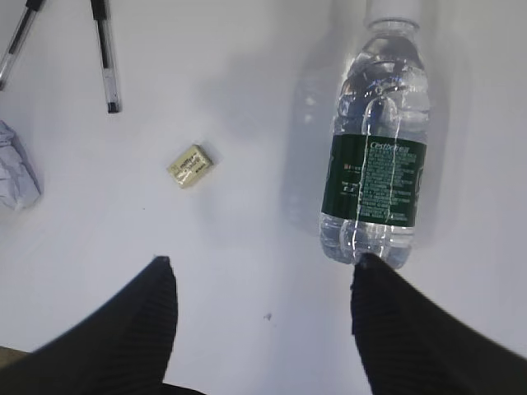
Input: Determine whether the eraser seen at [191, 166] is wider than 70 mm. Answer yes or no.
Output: No
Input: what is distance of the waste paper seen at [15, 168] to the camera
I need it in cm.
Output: 36.2
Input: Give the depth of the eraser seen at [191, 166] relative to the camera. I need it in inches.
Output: 12.8
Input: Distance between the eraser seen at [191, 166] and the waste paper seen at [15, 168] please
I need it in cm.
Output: 16.7
